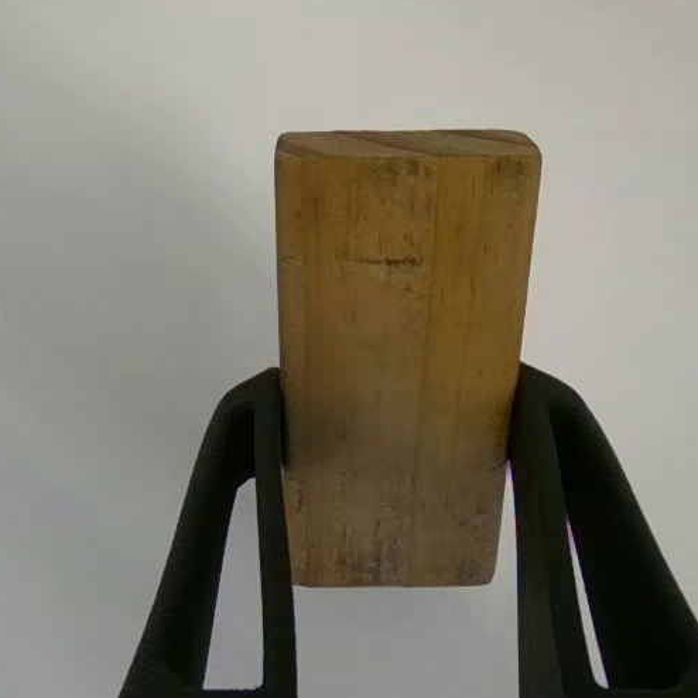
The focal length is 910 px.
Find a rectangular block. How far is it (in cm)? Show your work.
Position in the image: (404, 349)
Endpoints: (280, 358), (519, 358)
Size in the image = 519 - 280 = 239 px
Real size ≈ 3.2 cm
Distance = focal length * real size / size in the image = 910 * 3.2 / 239 = 12.2 cm
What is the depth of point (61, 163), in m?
0.256
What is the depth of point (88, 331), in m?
0.263
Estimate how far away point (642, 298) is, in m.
0.272
